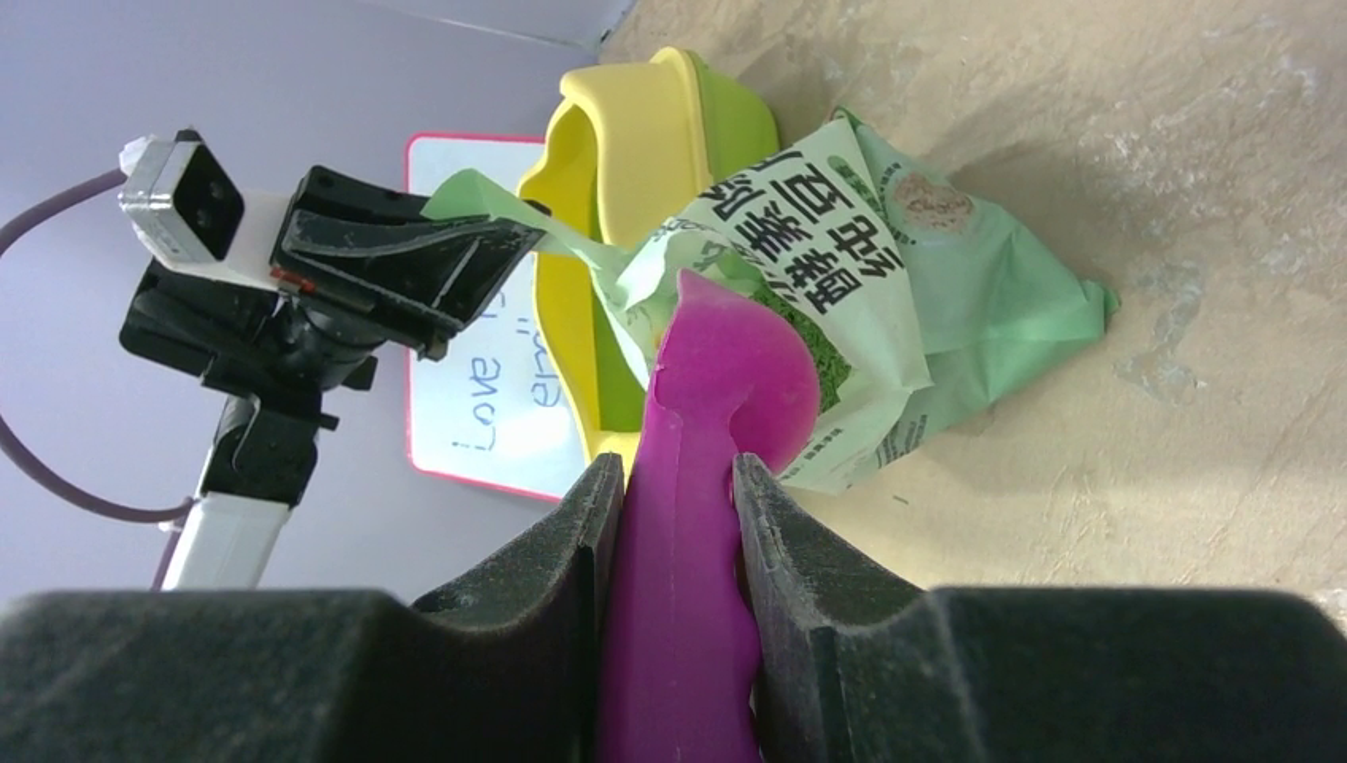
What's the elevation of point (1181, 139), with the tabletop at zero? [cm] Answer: It's 0.0 centimetres up.
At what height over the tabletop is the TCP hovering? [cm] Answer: The drop is 23.5 centimetres.
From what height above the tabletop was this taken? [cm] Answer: The camera is at 29.7 centimetres.
